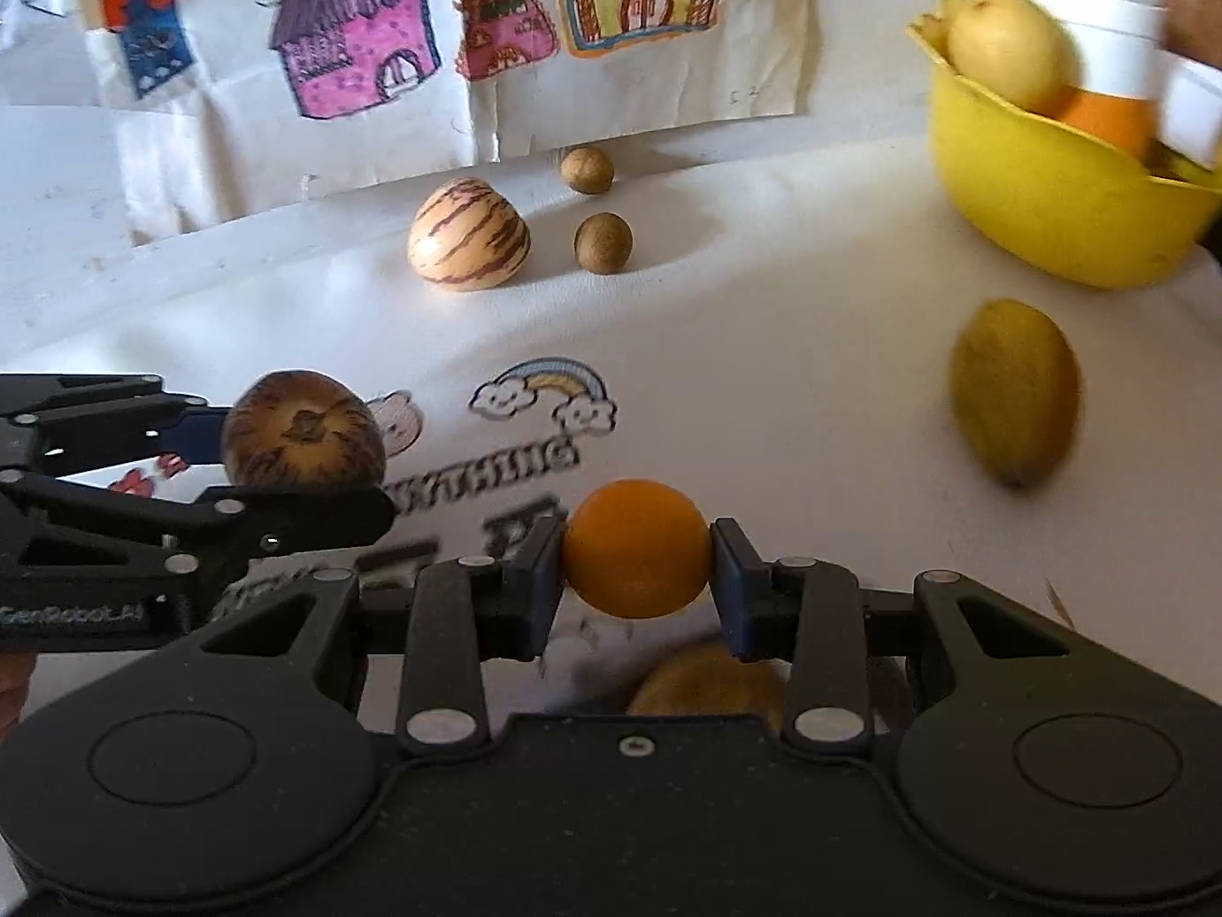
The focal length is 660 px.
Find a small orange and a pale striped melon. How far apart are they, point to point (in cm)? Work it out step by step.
Small orange: at (636, 550), depth ≈ 13.0 cm
Pale striped melon: at (469, 239), depth ≈ 26.5 cm
Offset in the image plane ≈ 11.5 cm
Depth offset = 26.5 − 13.0 = 13.5 cm
Total distance = √(offset in the image plane² + depth offset²) = √(11.5² + 13.5²) = 17.7 cm
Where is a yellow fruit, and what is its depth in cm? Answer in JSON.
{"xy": [1015, 379], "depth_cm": 19.9}
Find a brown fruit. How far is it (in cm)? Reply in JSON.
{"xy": [297, 427], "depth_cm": 16.4}
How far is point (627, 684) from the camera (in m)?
0.170
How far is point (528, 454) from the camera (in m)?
0.237
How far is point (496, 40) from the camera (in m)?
0.270
